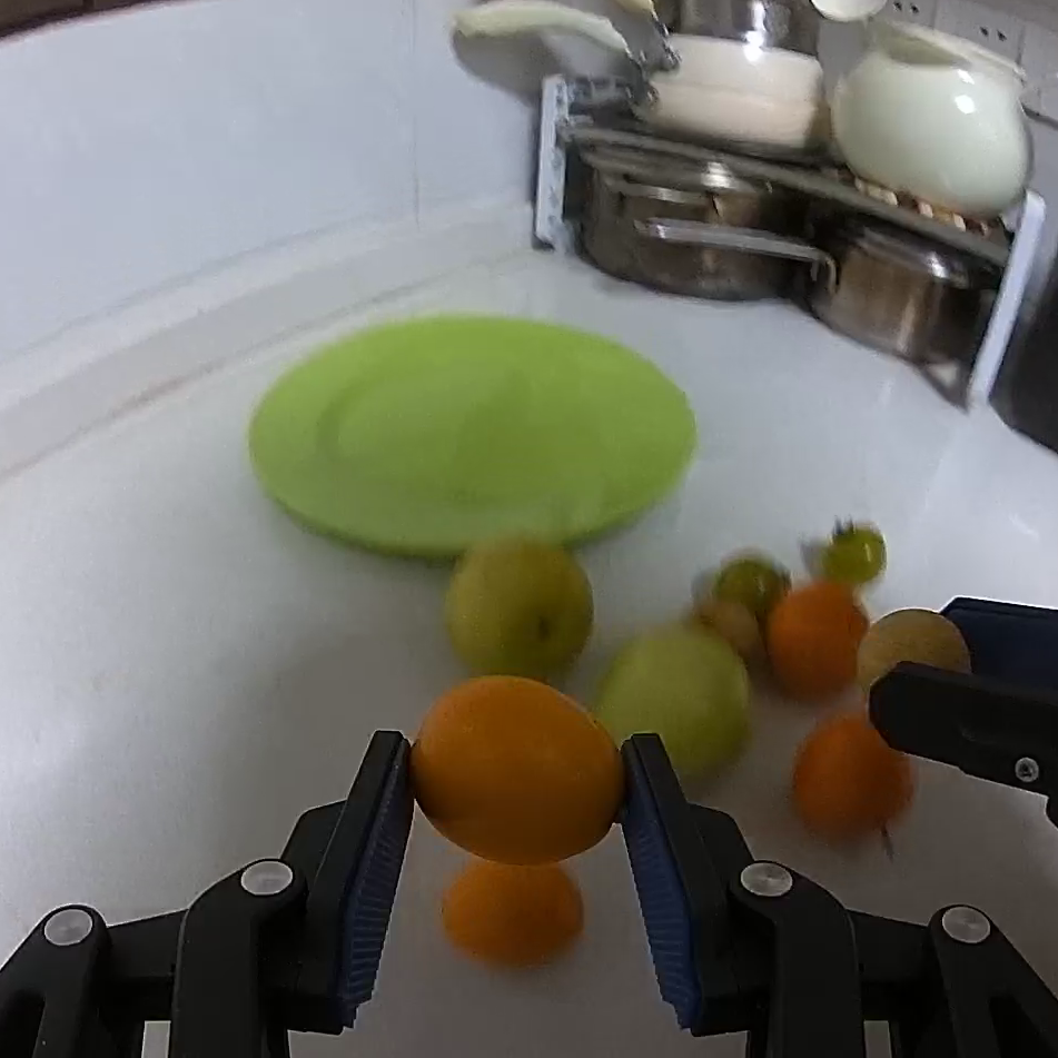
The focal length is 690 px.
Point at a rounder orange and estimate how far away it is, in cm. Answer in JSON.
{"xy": [513, 768], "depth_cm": 10.6}
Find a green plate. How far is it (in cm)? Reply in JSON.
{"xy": [433, 436], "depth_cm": 34.0}
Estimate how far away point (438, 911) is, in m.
0.177
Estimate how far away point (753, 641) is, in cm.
23.0
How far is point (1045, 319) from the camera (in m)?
0.360
